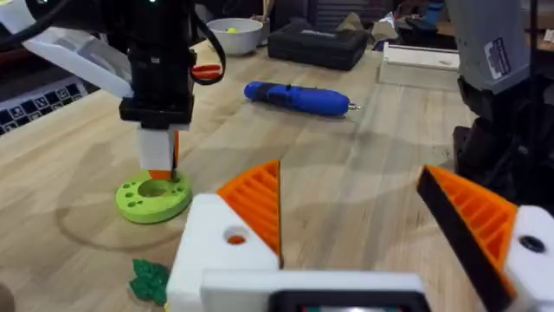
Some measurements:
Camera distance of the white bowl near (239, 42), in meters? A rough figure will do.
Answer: Roughly 0.82 meters from the viewpoint.
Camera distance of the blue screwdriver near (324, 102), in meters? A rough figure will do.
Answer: Roughly 0.57 meters from the viewpoint.
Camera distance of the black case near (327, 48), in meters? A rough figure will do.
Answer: Roughly 0.77 meters from the viewpoint.
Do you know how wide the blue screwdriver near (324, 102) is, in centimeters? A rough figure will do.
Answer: I'd say 4 centimeters.
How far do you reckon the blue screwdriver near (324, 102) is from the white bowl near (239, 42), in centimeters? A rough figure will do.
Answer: About 36 centimeters.
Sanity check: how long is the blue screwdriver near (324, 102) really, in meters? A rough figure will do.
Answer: It measures roughly 0.23 meters.
